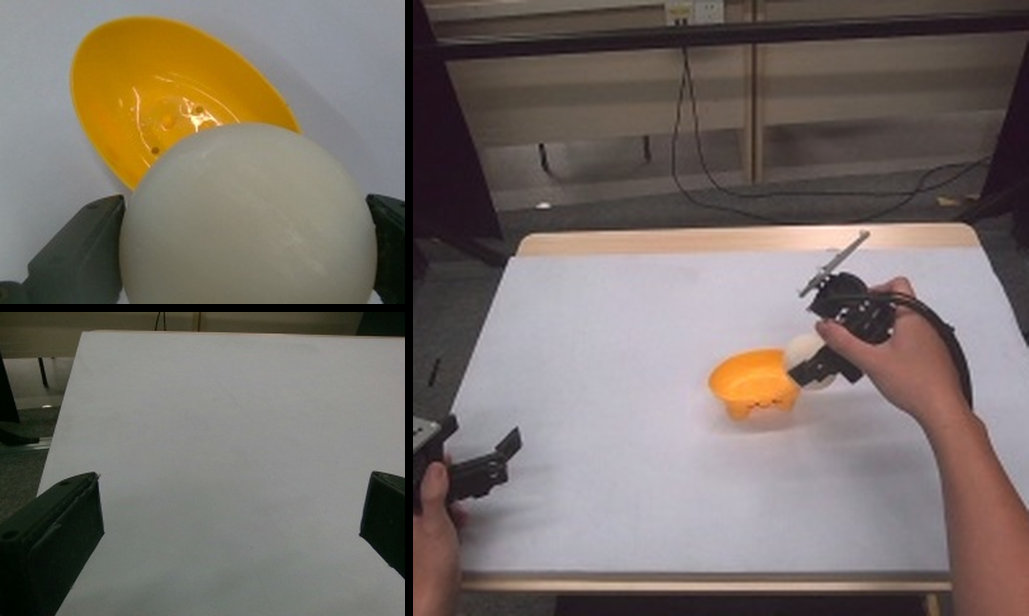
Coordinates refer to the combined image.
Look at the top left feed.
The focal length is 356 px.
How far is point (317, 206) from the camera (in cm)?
7.3
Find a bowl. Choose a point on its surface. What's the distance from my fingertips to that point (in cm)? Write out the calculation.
Where the fingertips would meet: at (241, 216), depth: about 11.2 cm
Bowl: at (170, 102), depth: about 18.6 cm
Forward = object depth - fingertip depth = 18.6 - 11.2 = 7.4 cm
Right of the fingertips: about -3.1 cm
Down from the fingertips: about -5.5 cm
Total distance = sqrt(forward^2 + right^2 + down^2) = sqrt(7.4^2 + (-3.1)^2 + (-5.5)^2) = 9.7 cm
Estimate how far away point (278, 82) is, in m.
0.212
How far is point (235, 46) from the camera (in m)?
0.221
